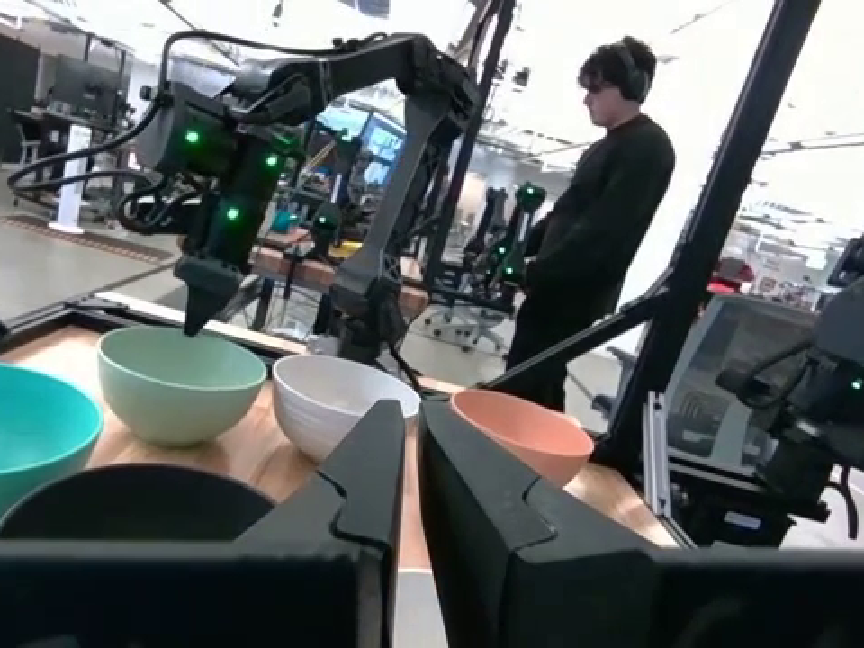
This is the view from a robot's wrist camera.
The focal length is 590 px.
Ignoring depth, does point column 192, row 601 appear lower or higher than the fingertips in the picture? Lower.
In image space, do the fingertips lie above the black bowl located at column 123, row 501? Yes.
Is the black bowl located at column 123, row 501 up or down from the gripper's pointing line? Down.
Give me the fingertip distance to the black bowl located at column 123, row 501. 28.1 cm.
